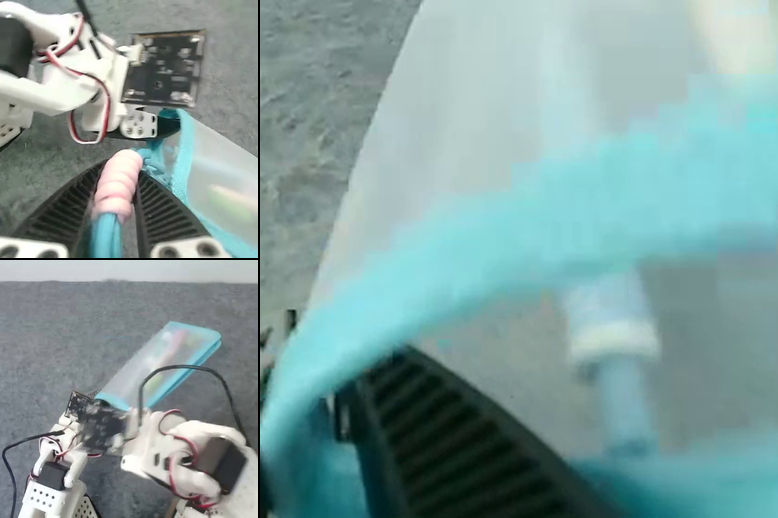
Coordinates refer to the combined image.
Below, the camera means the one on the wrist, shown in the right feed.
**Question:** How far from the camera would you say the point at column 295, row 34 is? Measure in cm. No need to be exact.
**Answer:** 27

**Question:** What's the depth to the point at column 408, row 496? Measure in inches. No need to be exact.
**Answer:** 3

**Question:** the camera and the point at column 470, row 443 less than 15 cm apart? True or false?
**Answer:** true

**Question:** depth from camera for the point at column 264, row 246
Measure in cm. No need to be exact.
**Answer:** 22

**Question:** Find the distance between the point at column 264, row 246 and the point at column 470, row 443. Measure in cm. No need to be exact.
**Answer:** 15

